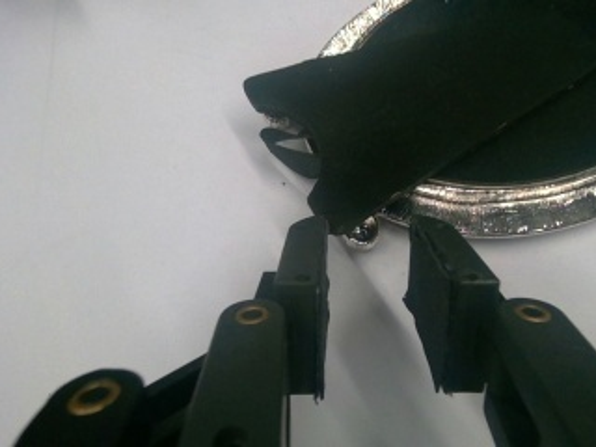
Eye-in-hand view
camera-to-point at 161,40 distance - 0.182 metres
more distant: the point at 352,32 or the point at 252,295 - the point at 352,32
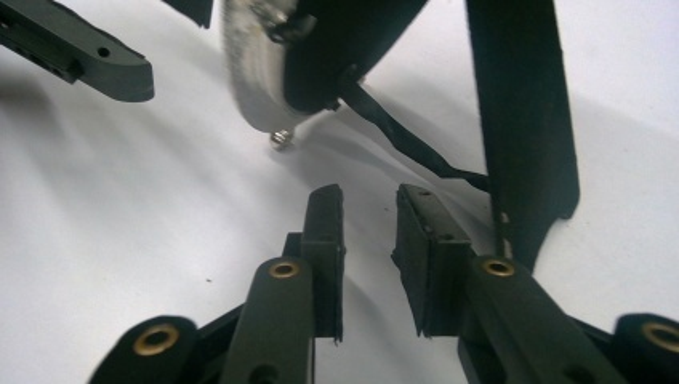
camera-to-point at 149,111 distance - 0.189 metres
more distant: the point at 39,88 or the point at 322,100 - the point at 39,88
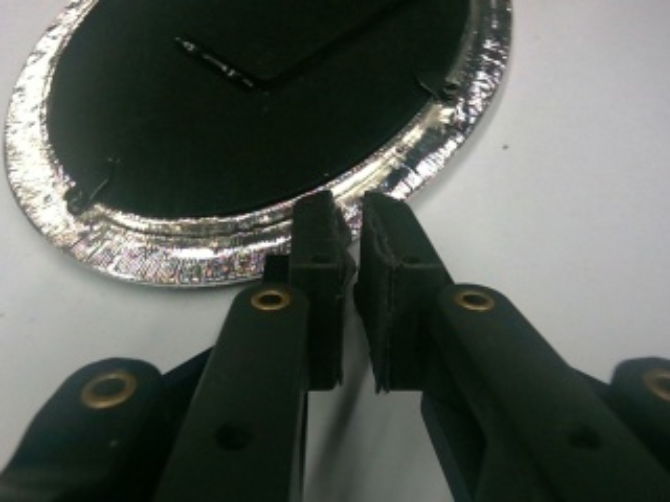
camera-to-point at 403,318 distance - 0.077 metres
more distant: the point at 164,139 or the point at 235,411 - the point at 164,139
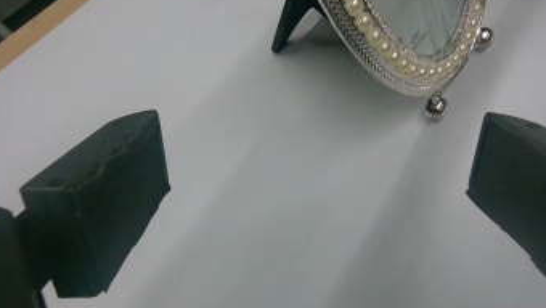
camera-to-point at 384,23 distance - 0.136 metres
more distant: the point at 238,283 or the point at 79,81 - the point at 79,81
